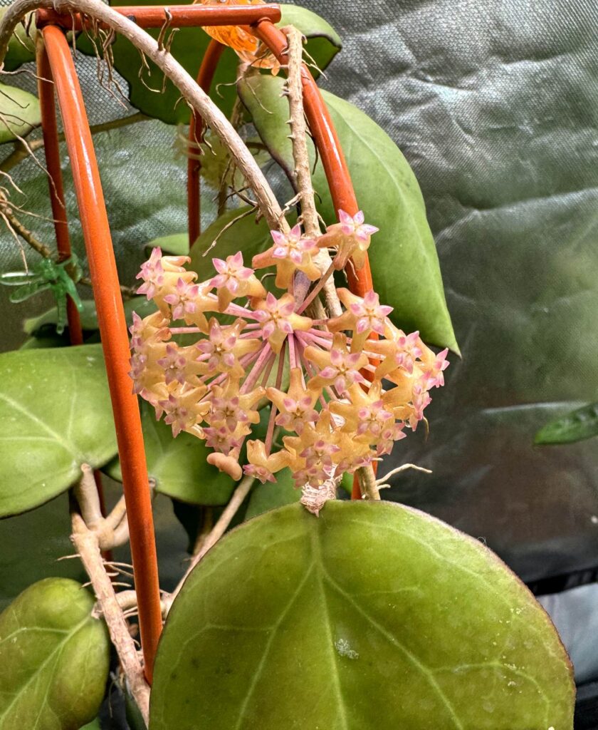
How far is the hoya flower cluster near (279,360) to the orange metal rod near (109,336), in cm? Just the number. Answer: 4.4
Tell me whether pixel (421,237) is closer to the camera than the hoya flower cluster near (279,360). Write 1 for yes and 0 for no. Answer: 0
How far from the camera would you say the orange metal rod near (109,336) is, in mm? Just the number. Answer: 234
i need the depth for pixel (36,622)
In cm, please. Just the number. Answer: 31.5
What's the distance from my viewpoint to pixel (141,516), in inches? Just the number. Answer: 9.6
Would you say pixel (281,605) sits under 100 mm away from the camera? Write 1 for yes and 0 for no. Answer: 0
